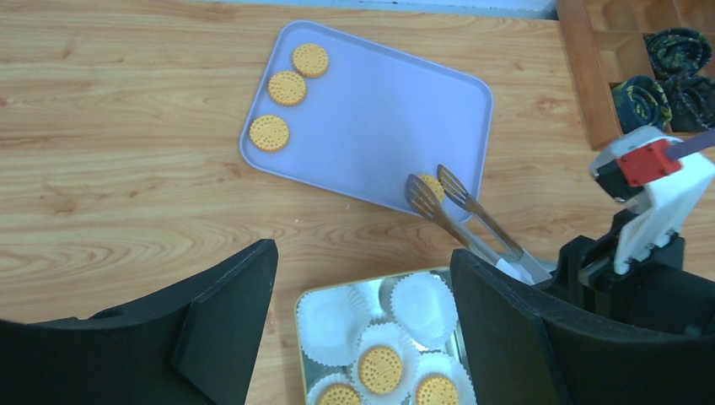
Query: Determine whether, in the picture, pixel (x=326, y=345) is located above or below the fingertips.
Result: below
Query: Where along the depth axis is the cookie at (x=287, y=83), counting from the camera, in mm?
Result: 466 millimeters
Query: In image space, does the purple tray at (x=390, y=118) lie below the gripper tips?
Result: no
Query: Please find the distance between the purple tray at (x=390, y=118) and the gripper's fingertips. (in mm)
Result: 368 millimeters
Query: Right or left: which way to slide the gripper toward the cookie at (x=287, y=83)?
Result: left
